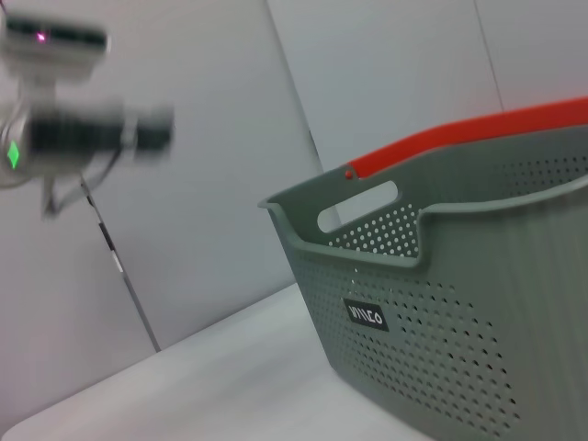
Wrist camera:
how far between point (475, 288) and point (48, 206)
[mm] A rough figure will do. 643 millimeters
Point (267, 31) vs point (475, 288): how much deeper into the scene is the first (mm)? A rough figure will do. 583 millimeters
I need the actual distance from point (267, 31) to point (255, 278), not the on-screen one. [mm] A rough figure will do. 400 millimeters
